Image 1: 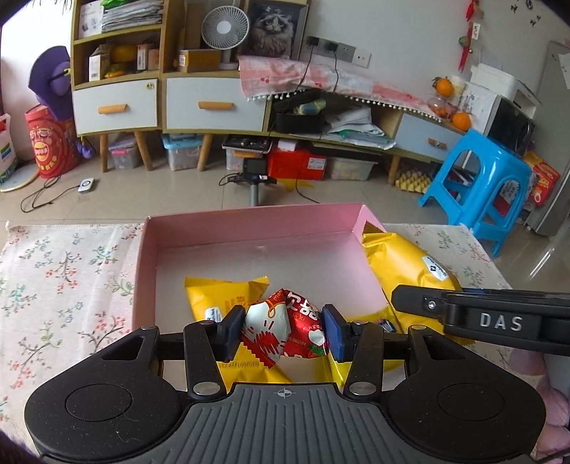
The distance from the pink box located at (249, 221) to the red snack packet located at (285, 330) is 17.1 centimeters.
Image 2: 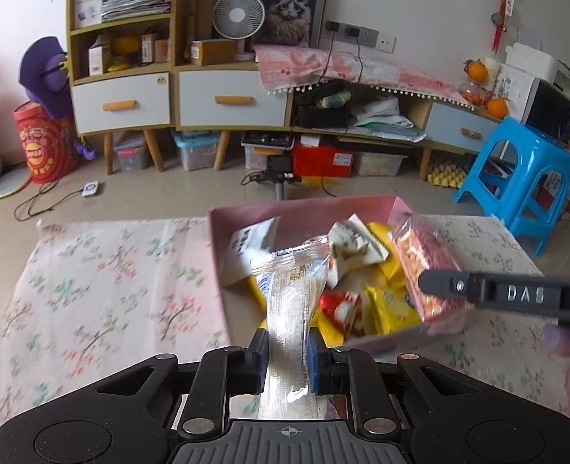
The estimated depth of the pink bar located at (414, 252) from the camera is 21.3 centimeters.
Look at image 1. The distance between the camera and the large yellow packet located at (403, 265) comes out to 17.0 centimeters.
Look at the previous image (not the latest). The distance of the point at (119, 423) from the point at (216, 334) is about 6.3 centimeters.
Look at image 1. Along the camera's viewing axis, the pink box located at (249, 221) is 28.2 centimeters out.
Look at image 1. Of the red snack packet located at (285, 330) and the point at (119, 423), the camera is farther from the red snack packet located at (285, 330).
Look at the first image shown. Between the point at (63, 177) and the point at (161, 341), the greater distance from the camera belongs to the point at (63, 177).
